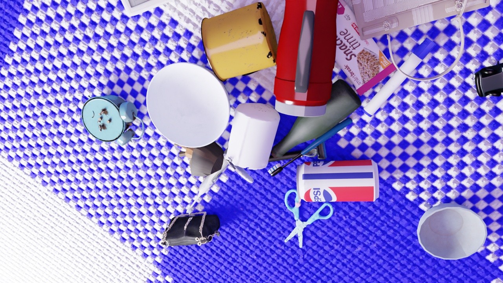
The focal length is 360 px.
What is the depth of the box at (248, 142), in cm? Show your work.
Opposite edges: (263, 103), (242, 178)
True span across the line of sight ≈ 13.3 cm
Apparent span = √((263 - 242)² + (178 - 103)²) = 78 px
Depth = focal length × true span / apparent span = 360 × 13.3 / 78 = 61.4 cm
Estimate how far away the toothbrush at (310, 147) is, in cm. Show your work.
Opposite edges: (269, 174), (351, 119)
True span across the line of sight ≈ 16.9 cm
Apparent span = √((351 - 269)² + (174 - 119)²) = 99 px
Depth = focal length × true span / apparent span = 360 × 16.9 / 99 = 61.5 cm
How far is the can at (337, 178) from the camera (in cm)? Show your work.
Opposite edges: (296, 182), (378, 180)
True span across the line of sight ≈ 14.1 cm
Apparent span = √((378 - 296)² + (182 - 180)²) = 82 px
Depth = focal length × true span / apparent span = 360 × 14.1 / 82 = 61.9 cm
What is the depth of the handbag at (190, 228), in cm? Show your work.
Opposite edges: (162, 234), (219, 233)
True span across the line of sight ≈ 11.5 cm
Apparent span = √((219 - 162)² + (234 - 233)²) = 57 px
Depth = focal length × true span / apparent span = 360 × 11.5 / 57 = 72.6 cm
